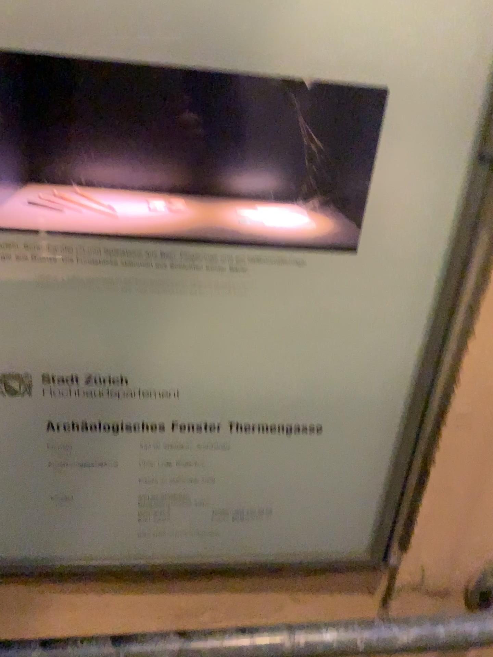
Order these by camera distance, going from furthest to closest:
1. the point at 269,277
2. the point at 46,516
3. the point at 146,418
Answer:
the point at 46,516 → the point at 146,418 → the point at 269,277

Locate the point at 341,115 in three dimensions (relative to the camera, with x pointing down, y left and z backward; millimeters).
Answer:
(-263, -123, -699)

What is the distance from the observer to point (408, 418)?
64 centimetres

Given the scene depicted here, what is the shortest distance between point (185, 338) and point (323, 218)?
26 cm

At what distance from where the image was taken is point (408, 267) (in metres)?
0.57

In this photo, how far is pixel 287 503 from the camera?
688 mm

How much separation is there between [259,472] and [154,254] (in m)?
0.30

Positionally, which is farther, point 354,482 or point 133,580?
point 133,580

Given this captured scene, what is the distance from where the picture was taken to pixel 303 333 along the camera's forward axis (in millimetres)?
588

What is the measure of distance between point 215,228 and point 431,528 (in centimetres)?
50

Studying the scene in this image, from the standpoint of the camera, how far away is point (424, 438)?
0.67 m

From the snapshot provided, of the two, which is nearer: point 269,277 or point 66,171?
point 269,277

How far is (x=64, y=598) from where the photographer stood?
2.39ft

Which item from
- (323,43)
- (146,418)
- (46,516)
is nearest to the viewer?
(323,43)

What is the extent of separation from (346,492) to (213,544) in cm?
18

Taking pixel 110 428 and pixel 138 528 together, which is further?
pixel 138 528

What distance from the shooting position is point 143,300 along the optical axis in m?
0.56

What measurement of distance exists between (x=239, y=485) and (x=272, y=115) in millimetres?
467

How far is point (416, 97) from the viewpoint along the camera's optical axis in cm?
50

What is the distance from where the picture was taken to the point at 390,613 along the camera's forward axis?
2.64 ft

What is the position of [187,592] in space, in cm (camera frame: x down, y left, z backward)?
(37, 8, -75)

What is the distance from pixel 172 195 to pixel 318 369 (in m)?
0.31

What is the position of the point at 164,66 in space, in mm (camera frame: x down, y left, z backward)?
(-228, 73, -489)
